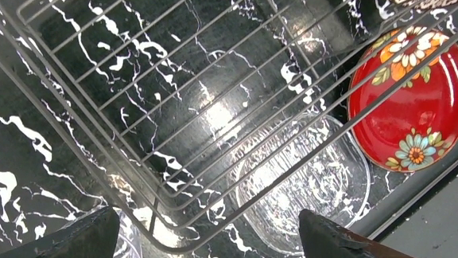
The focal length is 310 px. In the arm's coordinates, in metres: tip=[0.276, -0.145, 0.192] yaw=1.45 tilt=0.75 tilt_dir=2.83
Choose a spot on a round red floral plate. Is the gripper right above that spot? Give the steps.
Round red floral plate: pixel (409, 131)
Spot straight below the gripper: (182, 171)
Offset right in the picture ≈ 0.265 m
Offset up in the picture ≈ 0.043 m
Picture right, in the arm's axes = (cos(yaw), sin(yaw)) = (cos(1.45), sin(1.45)) = (0.121, 0.993)
Picture up, in the arm's axes = (-sin(yaw), cos(yaw)) = (-0.993, 0.121)
Move = offset right · picture right + offset up · picture up = 0.265 · (0.121, 0.993) + 0.043 · (-0.993, 0.121) = (-0.011, 0.268) m
New position = tip + move = (0.276, -0.145) + (-0.011, 0.268) = (0.265, 0.123) m
Distance to move = √((-0.011)² + 0.268²) = 0.268 m
Lined up (within 0.02 m)? 0.268 ≥ 0.02, so no
